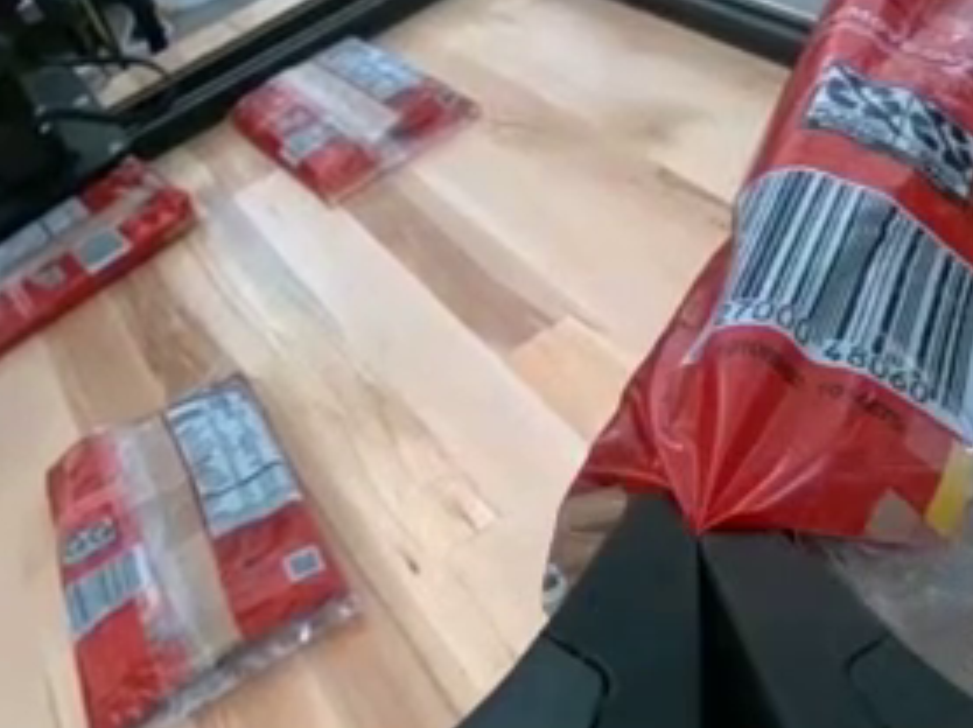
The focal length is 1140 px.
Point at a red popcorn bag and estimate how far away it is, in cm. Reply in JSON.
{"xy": [204, 586], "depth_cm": 42.5}
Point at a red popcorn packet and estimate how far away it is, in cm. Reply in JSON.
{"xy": [127, 218], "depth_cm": 67.4}
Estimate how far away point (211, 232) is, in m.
0.657
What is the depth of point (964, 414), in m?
0.116
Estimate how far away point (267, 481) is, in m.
0.460
